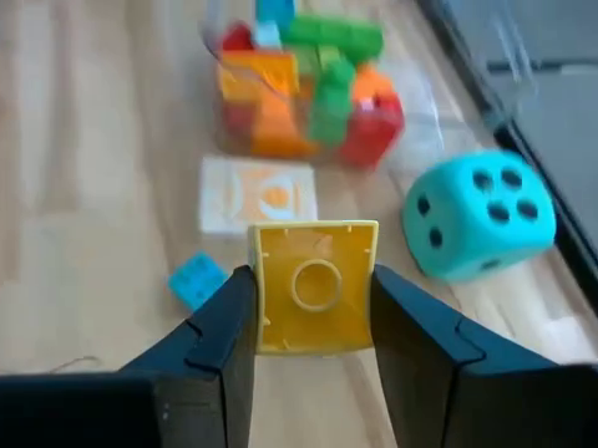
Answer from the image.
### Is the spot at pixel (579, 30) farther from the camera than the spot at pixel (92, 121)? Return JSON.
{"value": true}

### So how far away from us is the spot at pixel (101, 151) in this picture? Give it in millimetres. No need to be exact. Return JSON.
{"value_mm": 326}

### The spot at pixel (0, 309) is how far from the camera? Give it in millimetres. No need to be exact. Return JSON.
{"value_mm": 257}

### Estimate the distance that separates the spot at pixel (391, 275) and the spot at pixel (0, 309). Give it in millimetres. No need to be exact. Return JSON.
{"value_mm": 274}

